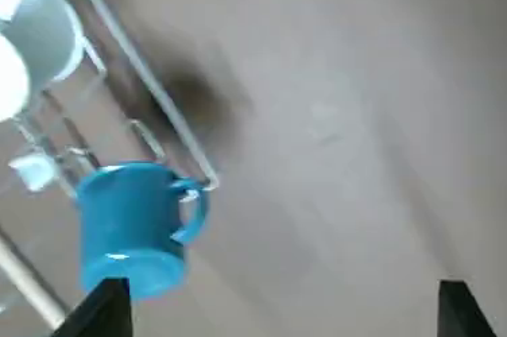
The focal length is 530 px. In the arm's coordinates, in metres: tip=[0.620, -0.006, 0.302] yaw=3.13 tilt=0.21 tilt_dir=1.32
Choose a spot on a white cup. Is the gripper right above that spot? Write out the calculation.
White cup: pixel (8, 38)
Spot straight below the gripper: (328, 63)
Error right in the image ≈ -0.167 m
Error up in the image ≈ 0.050 m
Image right, in the arm's axes = (cos(yaw), sin(yaw)) = (cos(3.13), sin(3.13)) = (-1.000, 0.012)
Image up, in the arm's axes = (-sin(yaw), cos(yaw)) = (-0.012, -1.000)
Move = error right · image right + error up · image up = -0.167 · (-1.000, 0.012) + 0.050 · (-0.012, -1.000) = (0.166, -0.052) m
New position = tip + move = (0.620, -0.006) + (0.166, -0.052) = (0.786, -0.058) m
Distance to move = √(0.166² + (-0.052)²) = 0.174 m
Lined up (within 0.02 m)? 0.174 ≥ 0.02, so no
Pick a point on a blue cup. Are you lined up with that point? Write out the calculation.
Blue cup: pixel (134, 232)
Spot straight below the gripper: (328, 63)
Error right in the image ≈ -0.113 m
Error up in the image ≈ -0.071 m
Image right, in the arm's axes = (cos(yaw), sin(yaw)) = (cos(3.13), sin(3.13)) = (-1.000, 0.012)
Image up, in the arm's axes = (-sin(yaw), cos(yaw)) = (-0.012, -1.000)
Move = error right · image right + error up · image up = -0.113 · (-1.000, 0.012) + (-0.071) · (-0.012, -1.000) = (0.114, 0.070) m
New position = tip + move = (0.620, -0.006) + (0.114, 0.070) = (0.734, 0.064) m
Distance to move = √(0.114² + 0.070²) = 0.134 m
Lined up (within 0.02 m)? 0.134 ≥ 0.02, so no
